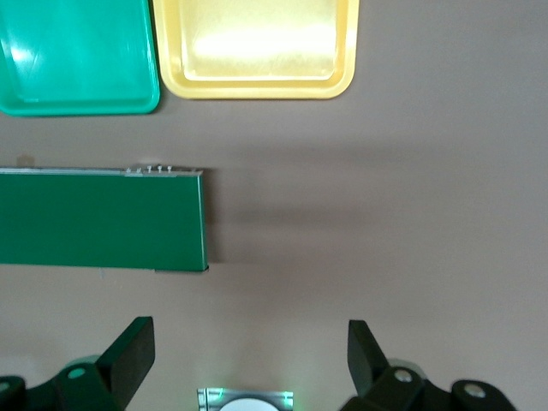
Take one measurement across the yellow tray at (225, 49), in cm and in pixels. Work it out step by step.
True size: about 26.4 cm
Edges: (158, 49), (354, 49)
Apparent size = 354 - 158 = 196 px
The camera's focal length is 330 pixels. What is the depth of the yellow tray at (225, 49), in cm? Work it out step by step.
Distance from the camera = focal length * true size / apparent size = 330 * 26.4 / 196 = 44.4 cm
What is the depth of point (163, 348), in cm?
64.9
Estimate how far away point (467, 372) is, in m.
0.628
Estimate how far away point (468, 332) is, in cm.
59.8
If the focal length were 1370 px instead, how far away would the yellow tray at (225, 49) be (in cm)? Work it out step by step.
Distance from the camera = focal length * true size / apparent size = 1370 * 26.4 / 196 = 184.5 cm
